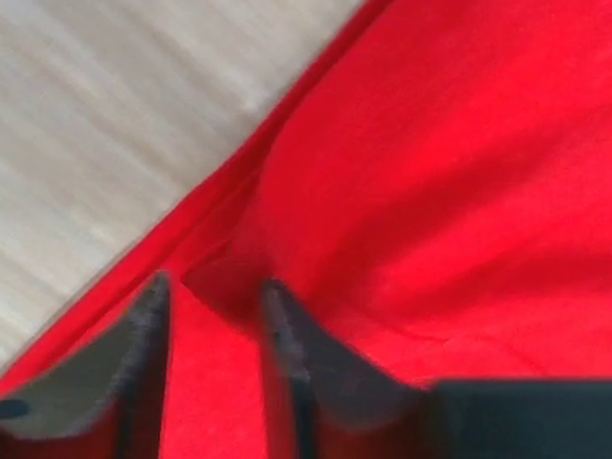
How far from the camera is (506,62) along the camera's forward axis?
0.536ft

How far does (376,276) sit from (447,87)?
54mm

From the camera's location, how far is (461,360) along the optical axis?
202 millimetres

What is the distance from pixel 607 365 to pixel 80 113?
180 mm

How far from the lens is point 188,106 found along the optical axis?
15.2 centimetres

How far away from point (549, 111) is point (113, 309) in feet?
0.41

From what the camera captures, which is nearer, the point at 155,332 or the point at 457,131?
the point at 155,332

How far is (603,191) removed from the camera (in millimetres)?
186

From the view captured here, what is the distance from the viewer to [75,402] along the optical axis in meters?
0.08

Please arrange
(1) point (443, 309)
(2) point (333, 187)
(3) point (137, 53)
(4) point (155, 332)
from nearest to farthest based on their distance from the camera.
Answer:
(4) point (155, 332) → (3) point (137, 53) → (2) point (333, 187) → (1) point (443, 309)

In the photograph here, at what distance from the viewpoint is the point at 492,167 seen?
17.5 cm

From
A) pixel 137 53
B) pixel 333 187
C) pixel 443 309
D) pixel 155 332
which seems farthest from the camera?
pixel 443 309

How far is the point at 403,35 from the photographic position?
156mm

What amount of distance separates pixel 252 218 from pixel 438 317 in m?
0.06

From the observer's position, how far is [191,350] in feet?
0.58

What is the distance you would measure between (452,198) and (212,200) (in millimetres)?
64

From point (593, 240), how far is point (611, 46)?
55 millimetres

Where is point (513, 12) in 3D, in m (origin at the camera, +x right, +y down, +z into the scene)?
(0.050, -0.052, 0.159)

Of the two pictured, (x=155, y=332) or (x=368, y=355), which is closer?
(x=155, y=332)

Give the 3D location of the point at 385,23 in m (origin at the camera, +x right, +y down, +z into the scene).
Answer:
(0.019, -0.049, 0.154)

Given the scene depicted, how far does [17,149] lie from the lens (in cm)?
14.7

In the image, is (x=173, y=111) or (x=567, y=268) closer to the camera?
(x=173, y=111)

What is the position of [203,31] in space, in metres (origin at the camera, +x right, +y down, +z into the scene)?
(-0.024, -0.046, 0.146)
